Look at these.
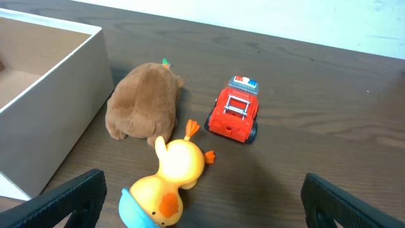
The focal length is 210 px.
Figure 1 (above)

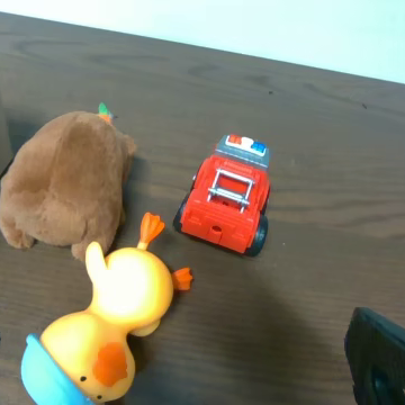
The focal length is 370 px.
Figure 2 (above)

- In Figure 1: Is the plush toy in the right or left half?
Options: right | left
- left
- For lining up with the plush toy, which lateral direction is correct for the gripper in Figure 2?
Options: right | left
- left
